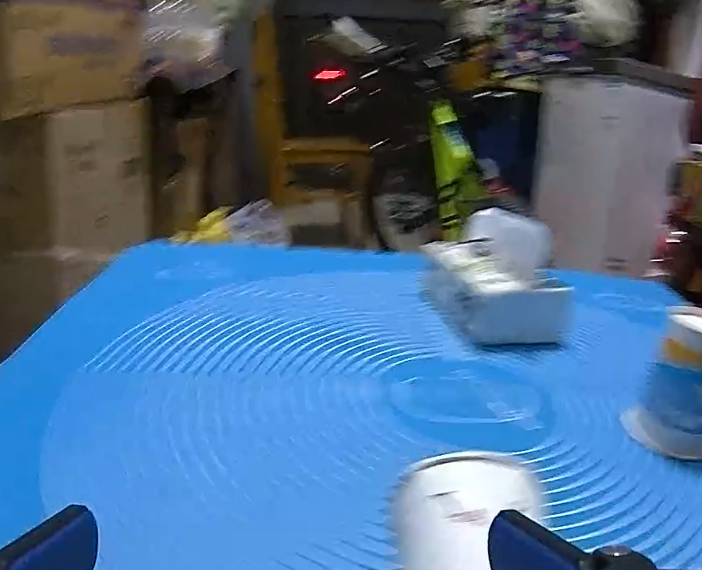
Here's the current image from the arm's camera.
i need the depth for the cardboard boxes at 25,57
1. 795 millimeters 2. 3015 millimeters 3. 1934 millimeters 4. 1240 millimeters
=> 1
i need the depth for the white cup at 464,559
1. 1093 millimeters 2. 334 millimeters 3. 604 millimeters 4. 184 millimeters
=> 4
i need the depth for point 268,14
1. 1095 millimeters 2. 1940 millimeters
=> 2
